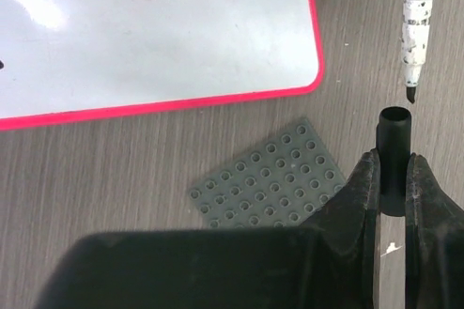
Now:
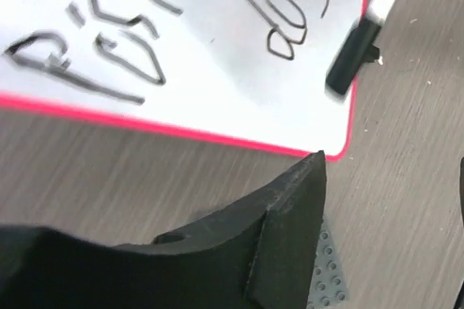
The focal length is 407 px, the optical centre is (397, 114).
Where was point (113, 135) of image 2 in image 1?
[81, 125]
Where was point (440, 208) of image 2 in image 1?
[459, 112]
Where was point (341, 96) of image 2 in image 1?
moved
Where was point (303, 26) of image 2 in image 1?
out of view
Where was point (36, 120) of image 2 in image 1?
[2, 130]
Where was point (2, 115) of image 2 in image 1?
out of view
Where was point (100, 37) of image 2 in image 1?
out of view
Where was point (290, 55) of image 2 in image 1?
out of view
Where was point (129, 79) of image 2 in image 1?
out of view
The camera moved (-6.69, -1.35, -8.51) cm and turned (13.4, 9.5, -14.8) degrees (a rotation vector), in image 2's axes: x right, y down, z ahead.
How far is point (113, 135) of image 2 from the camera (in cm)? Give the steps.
Same point in image 1: (81, 125)
Lens distortion: too large to triangulate
Depth ≈ 39.3 cm
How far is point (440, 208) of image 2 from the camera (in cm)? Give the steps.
Same point in image 1: (459, 112)
Lens distortion: small
With the camera's turn undone = (459, 112) rotated by (-13.4, -9.5, 14.8) degrees = (378, 215)
Shift in x = 378 − 440 = -62 px
Pixels from centre = 378 − 397 = -19 px
Depth = (focal length × move right − pixels from centre × move ahead) ÷ shift = (407 × (-6.69) − (-19) × (-8.51)) ÷ (-62) = (-2722.83 − 161.69) ÷ (-62) = -2884.52 ÷ (-62) = 46.5 cm
